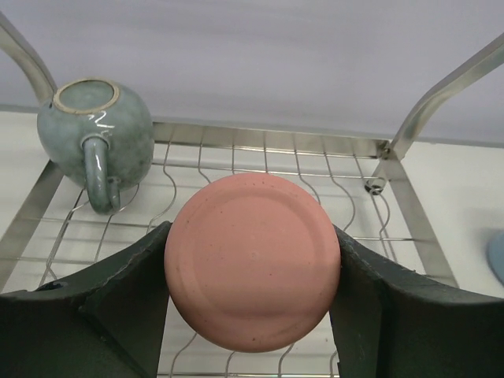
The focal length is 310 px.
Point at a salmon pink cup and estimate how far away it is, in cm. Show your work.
Pixel: (252, 260)
Endpoints: (252, 173), (252, 351)
Span in pixels = 351 - 173 = 178 px
Real span ≈ 6.0 cm
Depth = focal length · real span / span in pixels = 310 · 6.0 / 178 = 10.4 cm
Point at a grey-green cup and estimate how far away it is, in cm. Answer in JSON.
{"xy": [94, 130], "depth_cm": 23.8}
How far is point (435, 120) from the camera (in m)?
0.507
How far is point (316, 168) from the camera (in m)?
0.424
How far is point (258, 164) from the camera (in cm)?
41.5
